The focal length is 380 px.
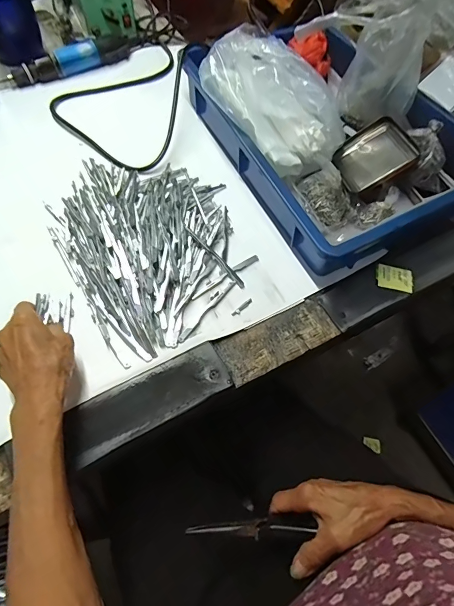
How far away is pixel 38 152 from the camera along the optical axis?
570 millimetres

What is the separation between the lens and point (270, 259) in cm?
48.5

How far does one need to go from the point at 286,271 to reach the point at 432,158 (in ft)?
0.817

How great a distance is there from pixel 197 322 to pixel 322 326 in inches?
5.76

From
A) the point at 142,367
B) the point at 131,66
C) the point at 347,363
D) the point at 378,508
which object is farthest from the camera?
the point at 347,363

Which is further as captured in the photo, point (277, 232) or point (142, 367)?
point (277, 232)

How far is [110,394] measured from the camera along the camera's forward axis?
1.212 ft

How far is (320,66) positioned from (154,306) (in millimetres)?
527

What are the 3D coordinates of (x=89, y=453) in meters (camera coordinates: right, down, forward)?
(-0.123, 0.134, 0.337)

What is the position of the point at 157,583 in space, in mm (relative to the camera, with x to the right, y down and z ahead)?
(-80, 320, 429)

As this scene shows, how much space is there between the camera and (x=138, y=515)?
481 mm

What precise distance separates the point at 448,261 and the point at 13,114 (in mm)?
684

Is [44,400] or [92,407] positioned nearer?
[44,400]

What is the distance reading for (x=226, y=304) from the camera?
44.5cm

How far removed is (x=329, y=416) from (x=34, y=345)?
91.0cm

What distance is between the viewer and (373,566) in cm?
29.2

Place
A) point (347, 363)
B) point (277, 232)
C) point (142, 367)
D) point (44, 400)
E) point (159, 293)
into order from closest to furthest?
point (44, 400), point (142, 367), point (159, 293), point (277, 232), point (347, 363)

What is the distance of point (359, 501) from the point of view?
1.117ft

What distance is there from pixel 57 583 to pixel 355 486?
25.7 centimetres

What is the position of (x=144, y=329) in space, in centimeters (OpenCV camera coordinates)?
(-9.0, 2.9, 41.1)

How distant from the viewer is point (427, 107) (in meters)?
0.551

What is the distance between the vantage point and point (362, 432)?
1041 millimetres
